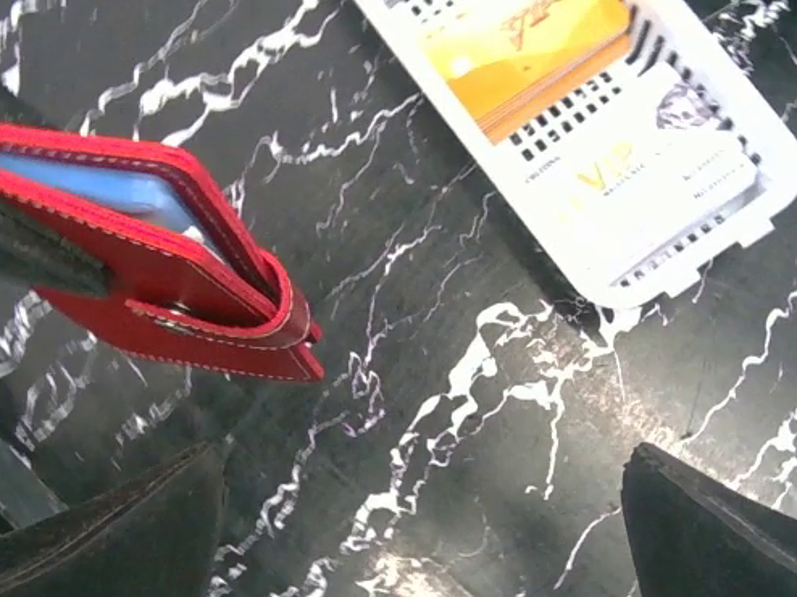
Tell me the along-axis distance from the gripper's tips to the card holder at pixel (204, 308).
a. 1.1 in
b. 0.6 in
a
Where is the card holder at pixel (204, 308) left-right relative to the gripper fingers, and how far?
a. right by 1.9 in
b. left by 1.9 in
b
